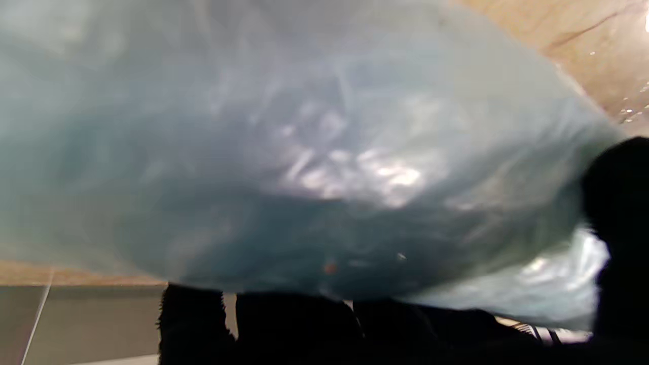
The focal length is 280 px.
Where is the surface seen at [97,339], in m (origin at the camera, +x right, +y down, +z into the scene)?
(-0.248, 0.173, 0.300)

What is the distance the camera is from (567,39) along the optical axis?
0.105 m

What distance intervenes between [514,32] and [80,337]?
44.3cm

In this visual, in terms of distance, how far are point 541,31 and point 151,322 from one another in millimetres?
437

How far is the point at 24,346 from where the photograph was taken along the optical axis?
26.6cm

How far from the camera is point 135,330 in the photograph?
1.060 feet

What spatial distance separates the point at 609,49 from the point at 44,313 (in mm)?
490

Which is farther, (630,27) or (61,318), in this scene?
(61,318)

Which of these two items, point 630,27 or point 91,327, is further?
point 91,327

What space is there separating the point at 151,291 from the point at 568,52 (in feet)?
1.458

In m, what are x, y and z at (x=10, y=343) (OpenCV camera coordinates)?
(-0.305, 0.158, 0.262)

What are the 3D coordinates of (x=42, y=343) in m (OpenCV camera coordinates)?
(-0.285, 0.164, 0.275)

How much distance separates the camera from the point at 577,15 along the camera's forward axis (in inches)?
3.82

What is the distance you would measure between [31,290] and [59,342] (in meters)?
0.064

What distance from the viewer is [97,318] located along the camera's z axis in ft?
1.017

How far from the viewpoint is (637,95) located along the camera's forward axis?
0.462 feet

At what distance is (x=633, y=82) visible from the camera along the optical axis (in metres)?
0.132

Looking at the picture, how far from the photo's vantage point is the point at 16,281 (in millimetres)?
261

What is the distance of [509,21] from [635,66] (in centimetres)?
8.3

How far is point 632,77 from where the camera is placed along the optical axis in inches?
5.07

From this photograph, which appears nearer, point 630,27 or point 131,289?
point 630,27
